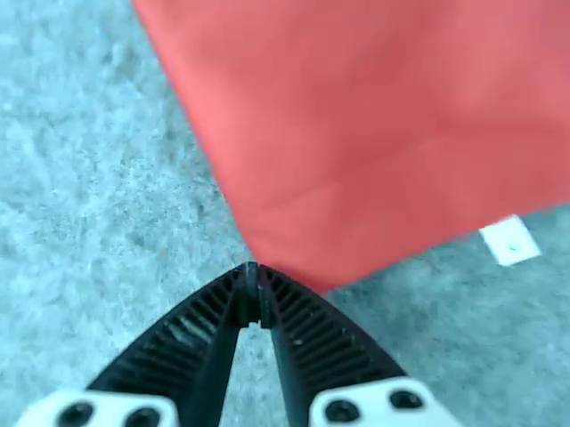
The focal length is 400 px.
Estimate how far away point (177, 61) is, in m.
0.14
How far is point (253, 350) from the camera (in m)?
0.16
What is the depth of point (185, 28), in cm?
14.2
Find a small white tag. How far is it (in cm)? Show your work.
Location: (509, 241)
Edge pixels: (490, 250), (530, 233)
Apparent size = √((530 - 490)² + (250 - 233)²) = 43 px
Actual size ≈ 1.8 cm
Depth = focal length · actual size / apparent size = 400 · 1.8 / 43 = 16.7 cm
